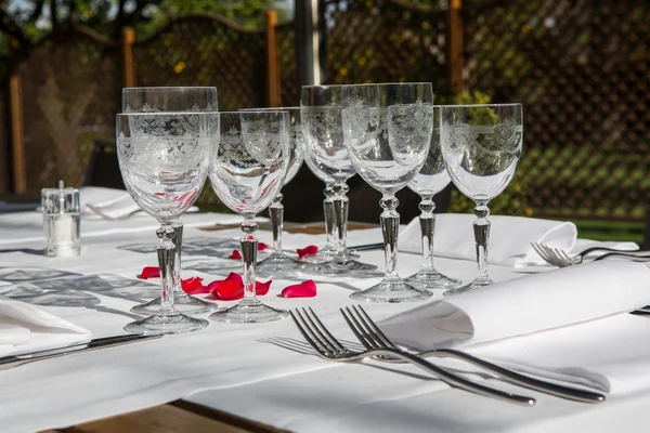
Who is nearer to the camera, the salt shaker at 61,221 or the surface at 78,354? surface at 78,354
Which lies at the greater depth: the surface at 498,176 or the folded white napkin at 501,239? folded white napkin at 501,239
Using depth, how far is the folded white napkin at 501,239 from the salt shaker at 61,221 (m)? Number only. 0.45
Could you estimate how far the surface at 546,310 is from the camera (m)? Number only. 1.11
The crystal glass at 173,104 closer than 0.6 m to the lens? no
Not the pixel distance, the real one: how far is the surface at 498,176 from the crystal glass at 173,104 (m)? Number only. 0.29
